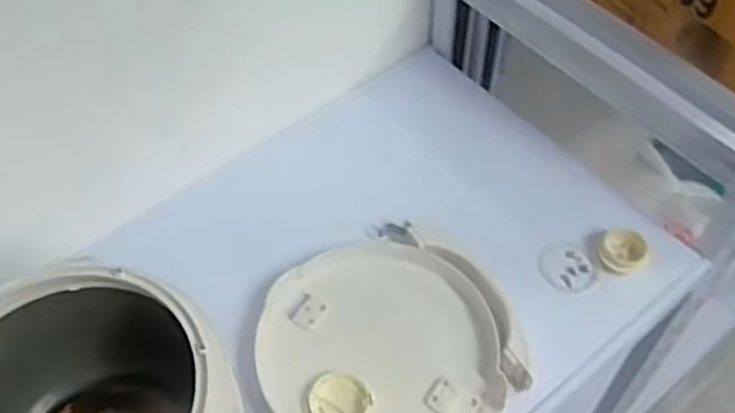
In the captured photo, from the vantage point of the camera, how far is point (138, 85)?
795 millimetres

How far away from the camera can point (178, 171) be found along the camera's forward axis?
2.697 feet

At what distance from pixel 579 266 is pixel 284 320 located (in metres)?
0.287

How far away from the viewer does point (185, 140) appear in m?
0.824

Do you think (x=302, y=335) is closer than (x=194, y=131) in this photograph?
Yes

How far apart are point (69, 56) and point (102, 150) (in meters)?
0.098

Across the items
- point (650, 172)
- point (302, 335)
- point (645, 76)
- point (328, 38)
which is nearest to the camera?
point (302, 335)

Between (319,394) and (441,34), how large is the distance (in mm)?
471

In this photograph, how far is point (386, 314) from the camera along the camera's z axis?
695 mm

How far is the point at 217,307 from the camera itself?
0.808m

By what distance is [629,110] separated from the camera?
2.516 feet

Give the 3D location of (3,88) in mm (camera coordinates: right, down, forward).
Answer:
(-347, -113, 725)

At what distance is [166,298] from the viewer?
0.494 metres

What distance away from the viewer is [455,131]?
80.6 centimetres

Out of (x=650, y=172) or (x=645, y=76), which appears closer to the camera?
(x=645, y=76)

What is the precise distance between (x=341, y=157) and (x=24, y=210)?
1.059 feet

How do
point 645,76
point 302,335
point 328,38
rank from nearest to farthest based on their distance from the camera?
point 302,335
point 645,76
point 328,38

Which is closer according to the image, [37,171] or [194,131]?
[37,171]

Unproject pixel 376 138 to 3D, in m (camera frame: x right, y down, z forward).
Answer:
(0.010, -0.074, 0.824)

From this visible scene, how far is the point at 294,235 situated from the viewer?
2.711 ft

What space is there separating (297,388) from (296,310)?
2.96 inches

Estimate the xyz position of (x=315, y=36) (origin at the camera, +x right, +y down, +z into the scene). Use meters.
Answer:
(-0.058, -0.192, 0.857)

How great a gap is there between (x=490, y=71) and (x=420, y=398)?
52.3cm
